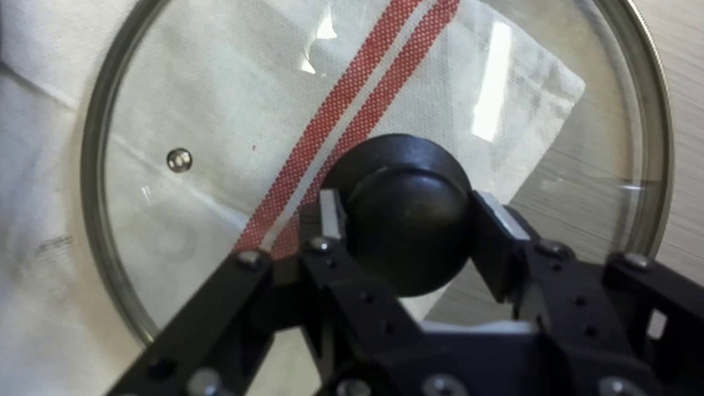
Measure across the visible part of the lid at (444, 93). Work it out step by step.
True size ≈ 24.4 cm
Endpoints: (82, 156), (656, 57)
Size in pixels = √((656 − 82)² + (156 − 57)²) = 582 px
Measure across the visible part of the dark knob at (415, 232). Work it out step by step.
True size ≈ 5.7 cm
Endpoints: (376, 137), (438, 287)
Size in pixels = √((438 − 376)² + (287 − 137)²) = 162 px
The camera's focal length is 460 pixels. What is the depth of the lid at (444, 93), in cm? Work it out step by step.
Distance from the camera = focal length × true size ÷ size in pixels = 460 × 24.4 ÷ 582 = 19.3 cm
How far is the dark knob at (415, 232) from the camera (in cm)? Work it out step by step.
Distance from the camera = focal length × true size ÷ size in pixels = 460 × 5.7 ÷ 162 = 16.2 cm
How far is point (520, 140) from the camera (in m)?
0.204
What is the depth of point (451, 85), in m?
0.198
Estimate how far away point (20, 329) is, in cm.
22.1
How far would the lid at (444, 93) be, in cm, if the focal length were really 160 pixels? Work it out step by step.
Distance from the camera = focal length × true size ÷ size in pixels = 160 × 24.4 ÷ 582 = 6.7 cm
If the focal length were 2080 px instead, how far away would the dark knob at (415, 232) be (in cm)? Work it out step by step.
Distance from the camera = focal length × true size ÷ size in pixels = 2080 × 5.7 ÷ 162 = 73.2 cm
